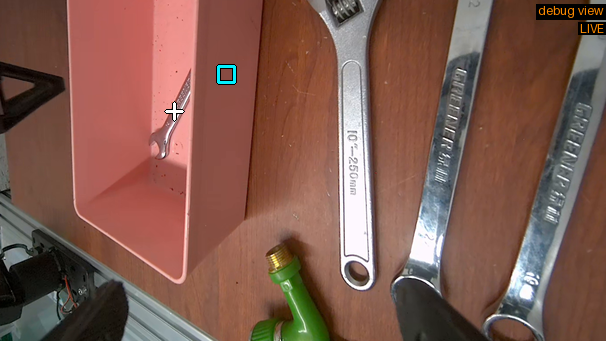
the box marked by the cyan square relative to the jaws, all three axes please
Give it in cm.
3.0 to the left / 2.8 up / 13.9 forward

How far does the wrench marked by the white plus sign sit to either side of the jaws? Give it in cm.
9.9 to the left

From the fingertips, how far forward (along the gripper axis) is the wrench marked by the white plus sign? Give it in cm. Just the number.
22.2

